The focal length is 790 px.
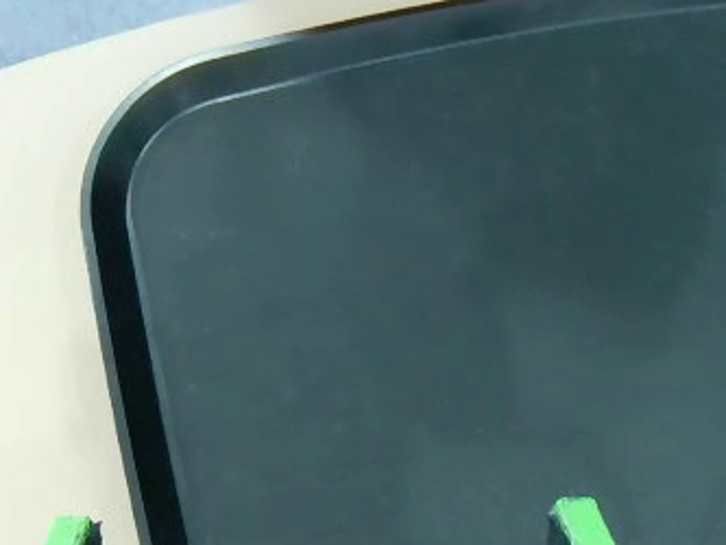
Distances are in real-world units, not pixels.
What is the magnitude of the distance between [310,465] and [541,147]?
146 millimetres

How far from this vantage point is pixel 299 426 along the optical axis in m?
0.264

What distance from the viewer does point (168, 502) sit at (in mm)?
252

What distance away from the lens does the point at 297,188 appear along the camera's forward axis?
28.8cm

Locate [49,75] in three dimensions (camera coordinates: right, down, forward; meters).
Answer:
(-0.130, -0.083, 0.305)

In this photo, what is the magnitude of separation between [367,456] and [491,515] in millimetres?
47

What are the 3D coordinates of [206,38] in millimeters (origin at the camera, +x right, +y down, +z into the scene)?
(-63, -96, 310)

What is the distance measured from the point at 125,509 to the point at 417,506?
0.101 metres

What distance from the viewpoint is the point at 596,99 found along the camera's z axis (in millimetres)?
302

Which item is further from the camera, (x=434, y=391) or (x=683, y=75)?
(x=683, y=75)

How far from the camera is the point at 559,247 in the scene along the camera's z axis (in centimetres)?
28.4

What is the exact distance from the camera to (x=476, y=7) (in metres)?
0.300

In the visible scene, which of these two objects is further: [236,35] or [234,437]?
[236,35]

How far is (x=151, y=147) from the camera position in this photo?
0.957ft

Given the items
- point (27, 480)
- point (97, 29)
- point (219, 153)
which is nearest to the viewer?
point (27, 480)

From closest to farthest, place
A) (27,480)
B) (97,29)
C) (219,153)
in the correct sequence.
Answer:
(27,480), (219,153), (97,29)

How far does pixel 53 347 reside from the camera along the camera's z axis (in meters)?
0.273

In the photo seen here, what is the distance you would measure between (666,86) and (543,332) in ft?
0.392

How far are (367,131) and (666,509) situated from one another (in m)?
0.177

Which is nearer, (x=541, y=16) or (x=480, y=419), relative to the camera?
(x=480, y=419)

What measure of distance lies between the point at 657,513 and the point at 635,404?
4.0 centimetres

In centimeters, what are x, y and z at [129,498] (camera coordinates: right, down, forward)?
(-7.6, 7.4, 24.4)

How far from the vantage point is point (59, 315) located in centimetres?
27.7
